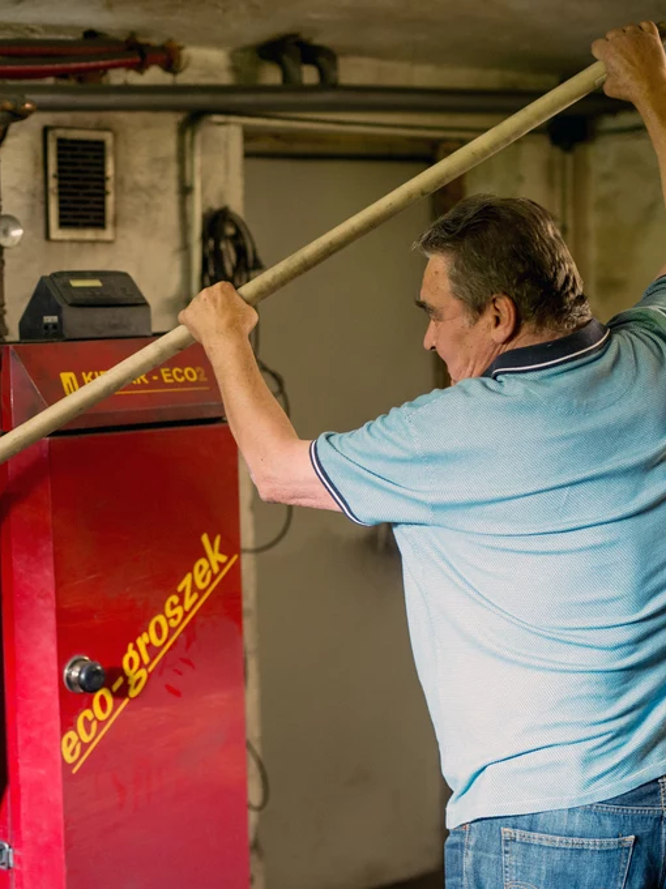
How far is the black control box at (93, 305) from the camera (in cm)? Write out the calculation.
Opposite edges: (19, 321), (151, 315)
Physical size ≈ 25.2 cm
Apparent size = √((151 − 19)² + (321 − 315)²) = 132 px
Focal length ≈ 1300 px
Distance from the camera = focal length × physical size / apparent size = 1300 × 25.2 / 132 = 248.2 cm
